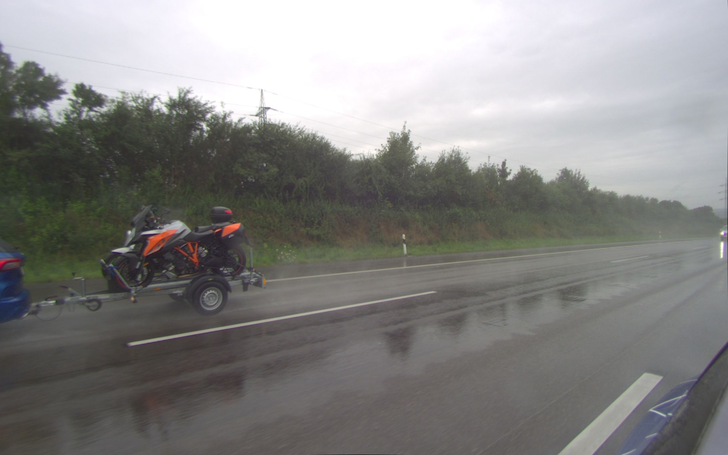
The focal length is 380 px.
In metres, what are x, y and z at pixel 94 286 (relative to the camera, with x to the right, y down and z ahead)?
(-3.83, 0.89, 5.47)

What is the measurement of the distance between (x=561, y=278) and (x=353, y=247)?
456 inches

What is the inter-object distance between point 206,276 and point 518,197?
39999 mm

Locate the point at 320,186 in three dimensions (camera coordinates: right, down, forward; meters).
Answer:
(-2.47, -2.23, 23.78)

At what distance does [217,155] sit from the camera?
1937 centimetres

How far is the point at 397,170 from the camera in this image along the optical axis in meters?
28.4

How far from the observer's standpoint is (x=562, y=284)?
9.21m

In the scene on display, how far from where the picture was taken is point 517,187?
40024 millimetres

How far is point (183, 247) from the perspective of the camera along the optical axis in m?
6.27

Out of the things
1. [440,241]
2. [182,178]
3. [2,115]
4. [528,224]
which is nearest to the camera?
[2,115]

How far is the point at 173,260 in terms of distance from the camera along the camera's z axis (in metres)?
6.07

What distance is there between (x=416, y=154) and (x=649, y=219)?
53.3 meters

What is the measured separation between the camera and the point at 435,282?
945cm

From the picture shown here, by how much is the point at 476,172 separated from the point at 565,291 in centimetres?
2703

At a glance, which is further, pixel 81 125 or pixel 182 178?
pixel 182 178

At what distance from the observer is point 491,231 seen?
1221 inches

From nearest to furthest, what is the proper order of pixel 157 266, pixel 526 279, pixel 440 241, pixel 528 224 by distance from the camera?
pixel 157 266
pixel 526 279
pixel 440 241
pixel 528 224

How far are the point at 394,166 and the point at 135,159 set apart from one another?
57.4 feet

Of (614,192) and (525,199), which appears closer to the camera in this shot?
(525,199)

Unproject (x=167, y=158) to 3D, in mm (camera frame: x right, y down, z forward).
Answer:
(-9086, -2952, 17858)

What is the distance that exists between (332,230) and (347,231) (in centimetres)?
99

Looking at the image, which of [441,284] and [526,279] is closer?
[441,284]

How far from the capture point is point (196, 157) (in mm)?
19360
